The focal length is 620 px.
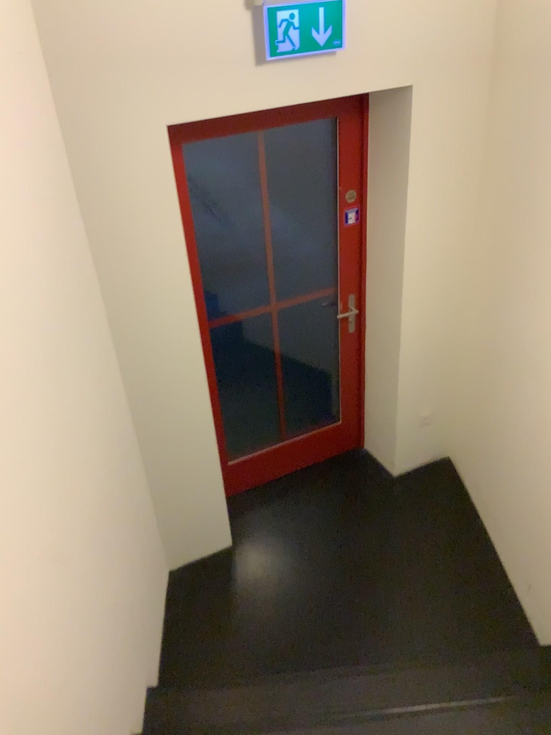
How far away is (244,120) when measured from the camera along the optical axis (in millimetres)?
2354

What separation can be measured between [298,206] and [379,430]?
59.5 inches

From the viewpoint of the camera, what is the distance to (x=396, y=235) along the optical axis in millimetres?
2914

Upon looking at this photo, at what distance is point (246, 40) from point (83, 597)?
6.08ft

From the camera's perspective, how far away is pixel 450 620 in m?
2.77

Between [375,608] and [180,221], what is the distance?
194 cm

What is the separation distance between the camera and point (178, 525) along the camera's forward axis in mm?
2996

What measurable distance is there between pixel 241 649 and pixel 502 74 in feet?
8.62

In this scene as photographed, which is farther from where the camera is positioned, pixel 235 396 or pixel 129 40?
pixel 235 396

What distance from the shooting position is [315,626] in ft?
9.17

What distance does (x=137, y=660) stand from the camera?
2.36m

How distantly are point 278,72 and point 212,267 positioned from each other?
2133mm

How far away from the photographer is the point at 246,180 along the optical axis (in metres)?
4.17

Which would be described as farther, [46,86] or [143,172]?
[143,172]

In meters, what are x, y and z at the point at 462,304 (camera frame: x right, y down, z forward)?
(0.96, -0.28, 3.16)

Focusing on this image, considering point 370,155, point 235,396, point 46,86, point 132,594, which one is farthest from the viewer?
point 235,396

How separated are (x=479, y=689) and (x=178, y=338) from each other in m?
1.77

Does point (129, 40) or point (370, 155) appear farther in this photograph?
point (370, 155)

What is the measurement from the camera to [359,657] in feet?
8.62

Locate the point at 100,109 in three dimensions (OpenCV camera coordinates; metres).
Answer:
(-0.57, -0.81, 2.01)

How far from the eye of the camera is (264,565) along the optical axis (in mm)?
3117

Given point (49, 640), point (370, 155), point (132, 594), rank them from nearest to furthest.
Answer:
point (49, 640) < point (132, 594) < point (370, 155)

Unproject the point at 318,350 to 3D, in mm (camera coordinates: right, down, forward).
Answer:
(316, -66, 4395)
